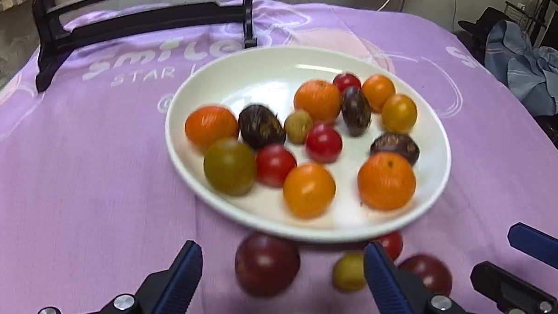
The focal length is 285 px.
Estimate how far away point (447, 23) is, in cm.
101.3
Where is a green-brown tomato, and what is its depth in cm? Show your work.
Pixel: (229, 166)
Edge pixels: (229, 137), (229, 196)
Span in the image = 196 − 137 = 59 px
Real span ≈ 4.0 cm
Depth = focal length × real span / span in the image = 285 × 4.0 / 59 = 19.3 cm
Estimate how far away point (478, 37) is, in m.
0.847
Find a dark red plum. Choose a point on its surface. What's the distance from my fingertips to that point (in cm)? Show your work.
Where the fingertips would meet: pixel (281, 248), depth ≈ 13.1 cm
Dark red plum: pixel (266, 264), depth ≈ 15.0 cm
Forward = object depth − fingertip depth = 15.0 − 13.1 = 1.9 cm
Right of the fingertips ≈ -0.8 cm
Down from the fingertips ≈ 1.5 cm
Total distance = √(forward² + right² + down²) = √(1.9² + (-0.8)² + 1.5²) = 2.5 cm
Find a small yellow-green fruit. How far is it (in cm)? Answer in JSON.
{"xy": [348, 271], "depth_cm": 16.4}
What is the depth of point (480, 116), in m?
0.310
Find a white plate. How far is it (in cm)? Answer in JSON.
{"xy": [240, 74], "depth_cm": 29.9}
